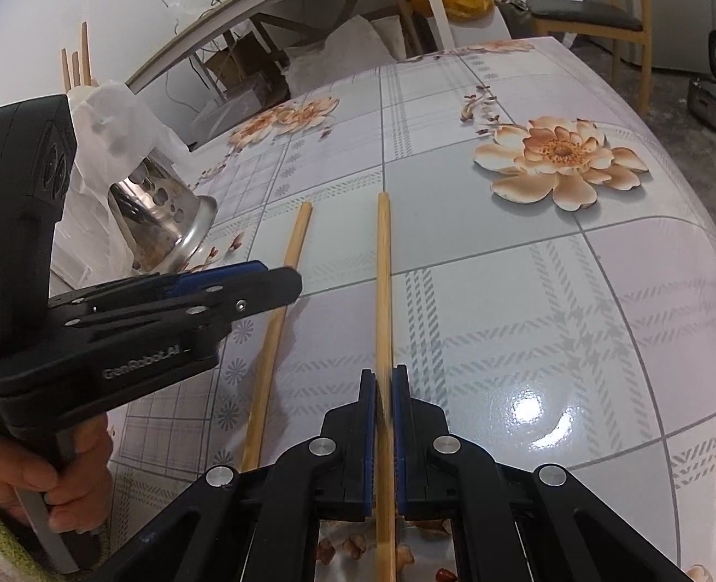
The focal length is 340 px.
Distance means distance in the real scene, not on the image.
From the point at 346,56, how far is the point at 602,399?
1.424 metres

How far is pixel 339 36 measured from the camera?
1068mm

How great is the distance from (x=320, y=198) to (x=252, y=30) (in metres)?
2.053

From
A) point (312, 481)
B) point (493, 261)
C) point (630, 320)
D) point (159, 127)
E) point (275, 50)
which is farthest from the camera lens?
point (275, 50)

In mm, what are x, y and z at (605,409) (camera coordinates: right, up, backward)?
(83, -41, -86)

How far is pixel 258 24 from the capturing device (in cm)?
146.4

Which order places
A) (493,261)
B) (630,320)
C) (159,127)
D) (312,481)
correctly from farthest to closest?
(159,127)
(493,261)
(630,320)
(312,481)

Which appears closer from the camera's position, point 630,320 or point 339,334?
point 630,320

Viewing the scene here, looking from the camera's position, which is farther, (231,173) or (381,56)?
(381,56)

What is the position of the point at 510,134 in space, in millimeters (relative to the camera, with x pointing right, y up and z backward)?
(97, 103, -186)

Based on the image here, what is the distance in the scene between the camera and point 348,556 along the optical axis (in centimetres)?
9.2

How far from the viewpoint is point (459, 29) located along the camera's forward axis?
45.19 inches

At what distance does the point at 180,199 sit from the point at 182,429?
18.7cm

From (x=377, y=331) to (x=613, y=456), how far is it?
0.106m

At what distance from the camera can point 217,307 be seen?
0.362 ft

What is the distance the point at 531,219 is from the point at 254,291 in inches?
5.19

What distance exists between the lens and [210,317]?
0.306 ft

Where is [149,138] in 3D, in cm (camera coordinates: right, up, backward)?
(-16.4, 11.7, -20.4)

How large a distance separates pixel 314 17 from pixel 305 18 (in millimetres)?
50

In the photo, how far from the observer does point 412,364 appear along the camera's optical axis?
0.424ft

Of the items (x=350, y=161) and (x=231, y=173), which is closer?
(x=350, y=161)

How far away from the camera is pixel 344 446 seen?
3.04 inches

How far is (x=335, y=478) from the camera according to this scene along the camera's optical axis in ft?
0.223
